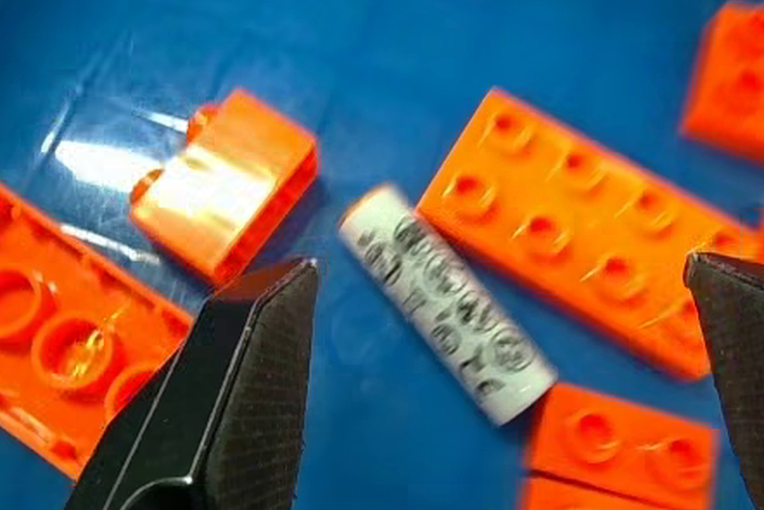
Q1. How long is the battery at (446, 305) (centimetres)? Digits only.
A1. 4.7

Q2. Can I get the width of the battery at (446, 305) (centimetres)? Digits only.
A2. 1.4

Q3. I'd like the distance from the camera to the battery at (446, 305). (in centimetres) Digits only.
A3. 12.1

